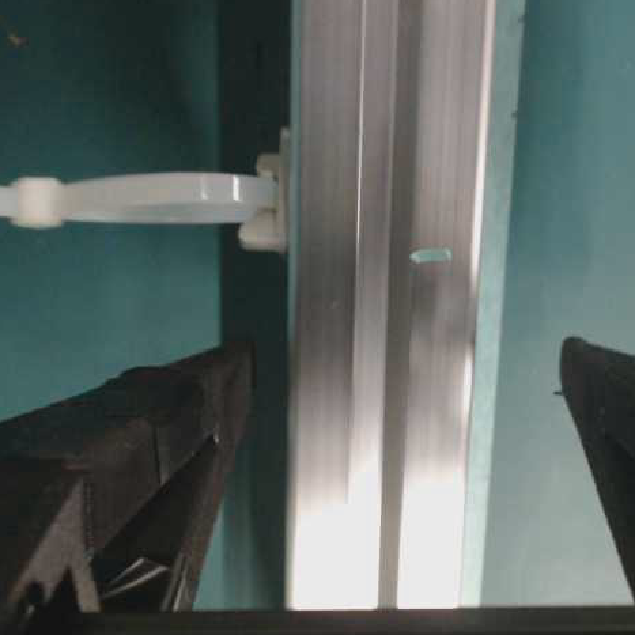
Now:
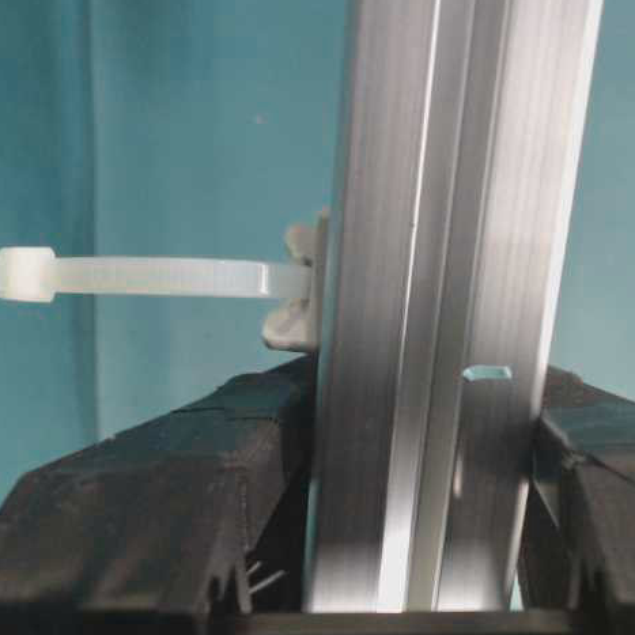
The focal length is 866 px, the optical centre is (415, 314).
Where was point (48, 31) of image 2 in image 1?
out of view
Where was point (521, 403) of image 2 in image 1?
moved
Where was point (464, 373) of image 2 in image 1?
moved
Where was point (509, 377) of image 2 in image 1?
moved
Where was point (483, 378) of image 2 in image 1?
moved
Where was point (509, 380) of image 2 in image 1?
moved
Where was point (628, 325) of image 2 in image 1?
out of view
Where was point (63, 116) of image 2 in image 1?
out of view
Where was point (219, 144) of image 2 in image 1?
out of view
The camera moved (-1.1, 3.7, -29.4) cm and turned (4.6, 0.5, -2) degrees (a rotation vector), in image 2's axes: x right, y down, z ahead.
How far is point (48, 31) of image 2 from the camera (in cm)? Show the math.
Same point in image 1: out of view, so can't triangulate
Depth by eye ≈ 44.9 cm
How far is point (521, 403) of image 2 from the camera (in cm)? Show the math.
Same point in image 1: it moved, so can't triangulate
Depth by eye ≈ 11.2 cm
